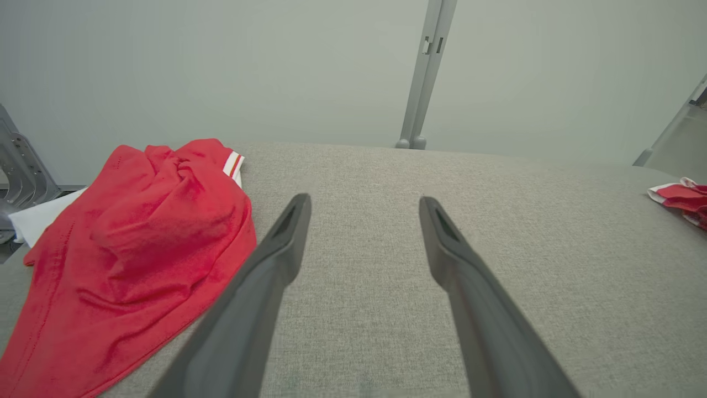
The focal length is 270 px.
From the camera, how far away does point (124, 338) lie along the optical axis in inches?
6.74

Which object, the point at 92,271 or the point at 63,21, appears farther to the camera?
the point at 63,21

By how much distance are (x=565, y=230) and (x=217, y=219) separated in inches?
14.48

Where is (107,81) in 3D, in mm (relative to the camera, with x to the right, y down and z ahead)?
(-539, -239, 569)

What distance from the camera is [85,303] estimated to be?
19.2 centimetres

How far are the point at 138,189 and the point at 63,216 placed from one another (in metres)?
0.065

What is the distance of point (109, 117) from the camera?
2.015 feet

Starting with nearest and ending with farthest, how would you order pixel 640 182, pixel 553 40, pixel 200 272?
1. pixel 200 272
2. pixel 640 182
3. pixel 553 40

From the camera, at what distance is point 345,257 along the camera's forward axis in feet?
0.813

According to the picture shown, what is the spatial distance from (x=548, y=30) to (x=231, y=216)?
0.809 meters

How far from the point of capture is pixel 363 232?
0.273 m

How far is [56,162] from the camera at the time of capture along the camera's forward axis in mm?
660

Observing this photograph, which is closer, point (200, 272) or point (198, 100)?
point (200, 272)

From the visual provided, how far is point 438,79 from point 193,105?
597mm

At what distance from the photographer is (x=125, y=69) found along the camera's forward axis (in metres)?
0.561

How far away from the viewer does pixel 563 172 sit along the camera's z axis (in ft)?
1.429

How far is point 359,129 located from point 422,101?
17.9 cm

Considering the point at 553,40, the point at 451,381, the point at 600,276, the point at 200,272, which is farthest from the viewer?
the point at 553,40

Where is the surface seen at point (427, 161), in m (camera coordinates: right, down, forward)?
(0.116, -0.044, 0.416)

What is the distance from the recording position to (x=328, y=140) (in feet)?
2.364

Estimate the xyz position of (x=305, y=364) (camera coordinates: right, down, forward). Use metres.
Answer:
(-0.032, 0.119, 0.181)

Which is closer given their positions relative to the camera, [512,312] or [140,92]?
[512,312]

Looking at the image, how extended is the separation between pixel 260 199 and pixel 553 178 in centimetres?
43.0
